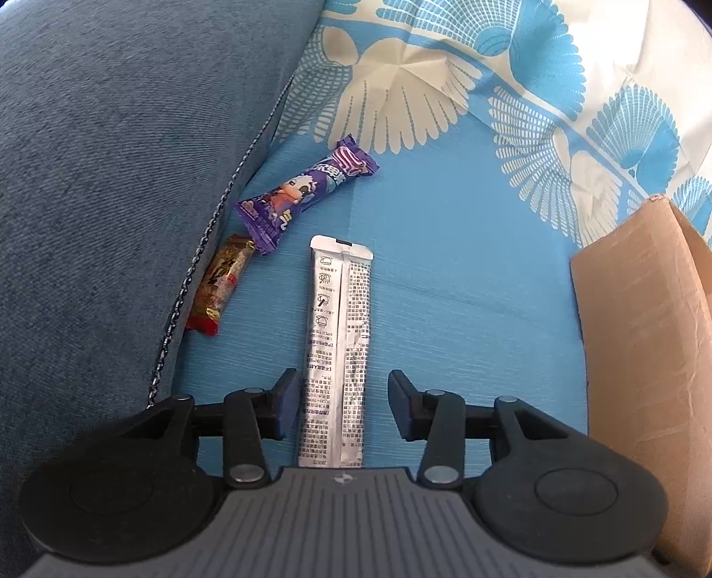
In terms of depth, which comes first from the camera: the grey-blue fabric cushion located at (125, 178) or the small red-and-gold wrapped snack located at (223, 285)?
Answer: The grey-blue fabric cushion
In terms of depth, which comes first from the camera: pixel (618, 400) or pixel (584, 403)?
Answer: Pixel (618, 400)
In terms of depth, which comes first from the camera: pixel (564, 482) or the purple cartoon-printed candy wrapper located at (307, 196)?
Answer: Pixel (564, 482)
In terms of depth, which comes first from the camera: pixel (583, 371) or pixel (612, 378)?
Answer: Pixel (612, 378)
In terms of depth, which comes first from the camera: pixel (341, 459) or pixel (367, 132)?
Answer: Pixel (341, 459)
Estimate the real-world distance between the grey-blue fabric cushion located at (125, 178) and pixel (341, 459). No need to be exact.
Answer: Approximately 155 millimeters
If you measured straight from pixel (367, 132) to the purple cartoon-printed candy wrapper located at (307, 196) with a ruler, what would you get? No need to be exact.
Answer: Approximately 93 millimeters
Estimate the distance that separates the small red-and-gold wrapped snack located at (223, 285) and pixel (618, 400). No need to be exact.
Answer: Approximately 297 millimeters
